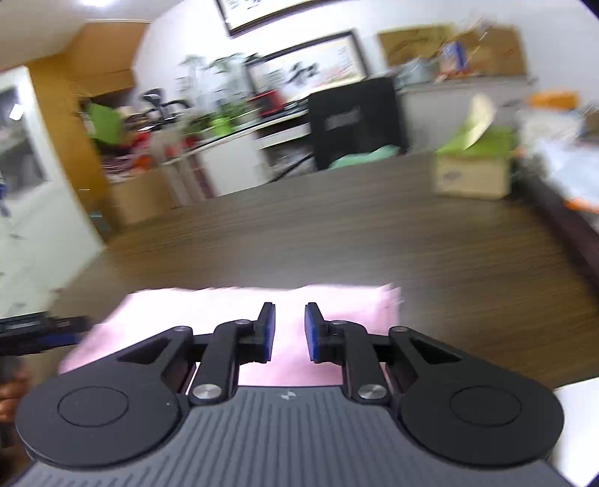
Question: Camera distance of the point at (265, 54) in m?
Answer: The point at (265, 54) appears at a camera distance of 1.61 meters.

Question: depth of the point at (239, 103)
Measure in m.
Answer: From the viewpoint of this photo, the point at (239, 103) is 1.55 meters away.

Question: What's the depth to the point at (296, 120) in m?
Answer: Looking through the camera, the point at (296, 120) is about 1.42 meters away.

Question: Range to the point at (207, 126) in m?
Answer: In camera coordinates, the point at (207, 126) has a depth of 1.66 meters.

